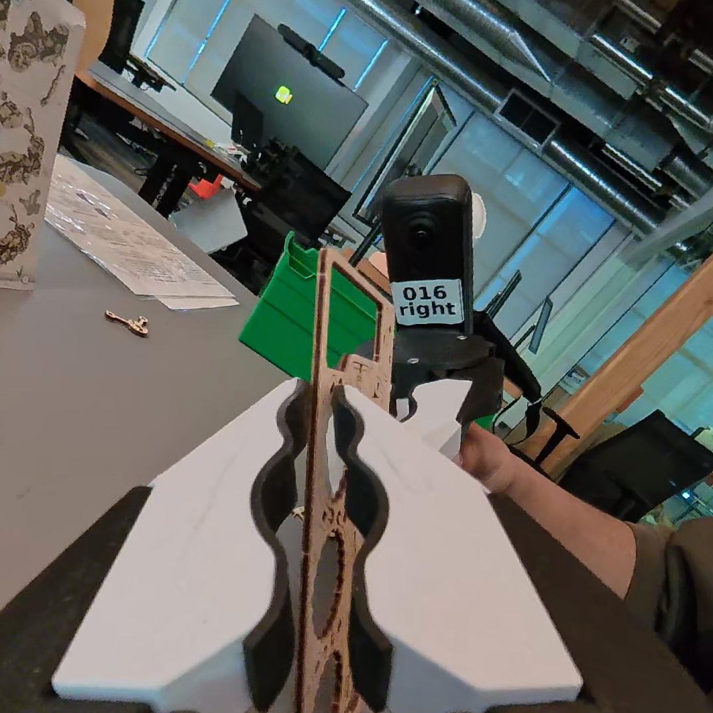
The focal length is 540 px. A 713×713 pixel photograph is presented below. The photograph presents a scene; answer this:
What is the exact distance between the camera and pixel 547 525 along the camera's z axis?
40.0cm

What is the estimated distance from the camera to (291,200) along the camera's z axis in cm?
348.0

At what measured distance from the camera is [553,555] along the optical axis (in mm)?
80

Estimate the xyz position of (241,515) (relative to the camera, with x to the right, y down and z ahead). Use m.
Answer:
(-0.019, 0.027, 0.085)

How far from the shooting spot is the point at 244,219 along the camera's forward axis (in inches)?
134.59

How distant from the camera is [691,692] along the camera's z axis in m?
0.060

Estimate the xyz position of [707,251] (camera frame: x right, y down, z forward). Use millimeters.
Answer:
(3057, -840, 5099)

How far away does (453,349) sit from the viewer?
0.956 feet

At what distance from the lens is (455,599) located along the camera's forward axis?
0.235ft

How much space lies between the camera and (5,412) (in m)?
0.241

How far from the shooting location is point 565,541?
41.3 centimetres
